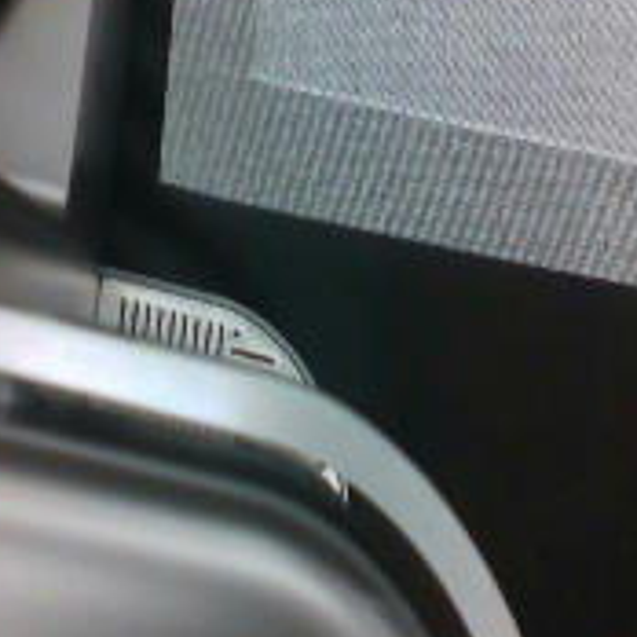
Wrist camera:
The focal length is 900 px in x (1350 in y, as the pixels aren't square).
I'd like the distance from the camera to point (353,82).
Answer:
451 millimeters
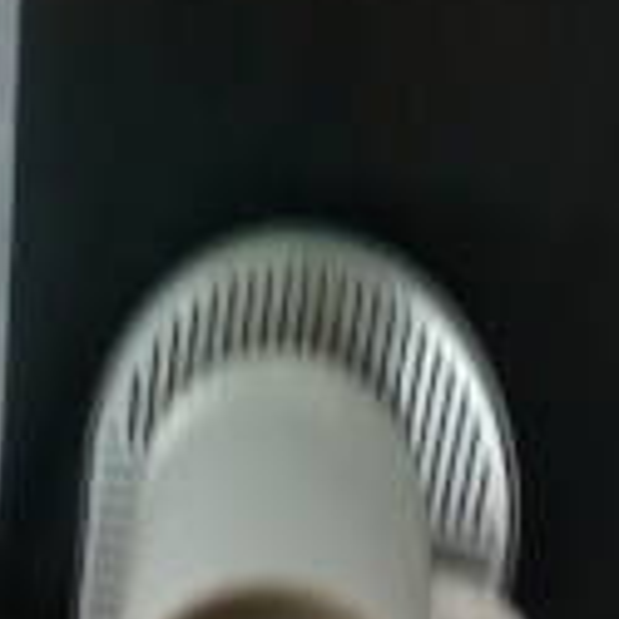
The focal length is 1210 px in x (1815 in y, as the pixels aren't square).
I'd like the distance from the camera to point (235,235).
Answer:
413 millimeters
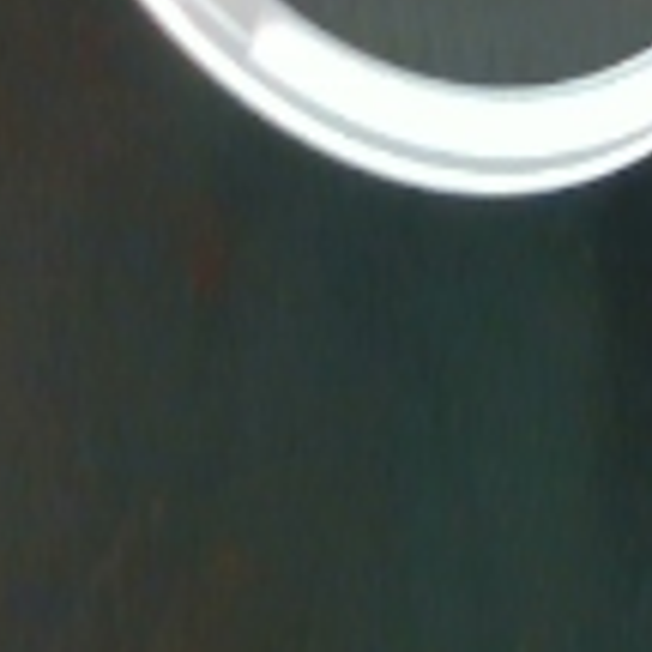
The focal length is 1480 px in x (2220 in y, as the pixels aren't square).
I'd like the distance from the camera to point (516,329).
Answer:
449 millimeters
